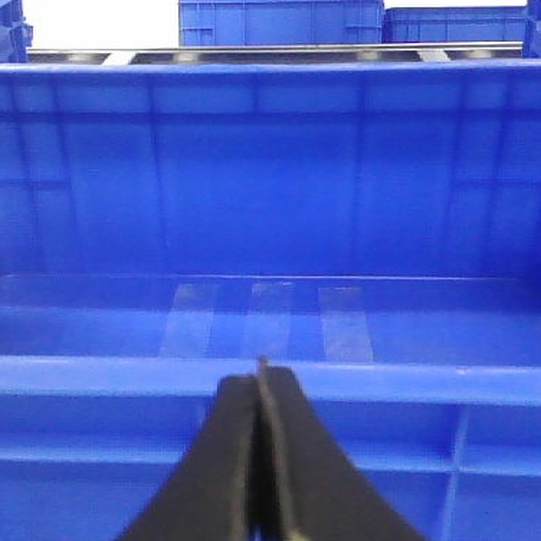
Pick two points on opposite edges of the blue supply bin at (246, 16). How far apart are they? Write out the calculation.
Actual size ≈ 40.9 cm
Opposite edges: (181, 17), (382, 13)
Apparent size = √((382 - 181)² + (17 - 13)²) = 201 px
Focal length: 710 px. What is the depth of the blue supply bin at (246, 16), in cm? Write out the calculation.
Distance from the camera = focal length × actual size / apparent size = 710 × 40.9 / 201 = 144.5 cm
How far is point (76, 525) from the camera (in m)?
0.218
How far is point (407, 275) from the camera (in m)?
0.520
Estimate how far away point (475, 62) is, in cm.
45.4
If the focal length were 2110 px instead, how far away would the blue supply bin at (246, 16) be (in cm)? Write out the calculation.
Distance from the camera = focal length × actual size / apparent size = 2110 × 40.9 / 201 = 429.3 cm
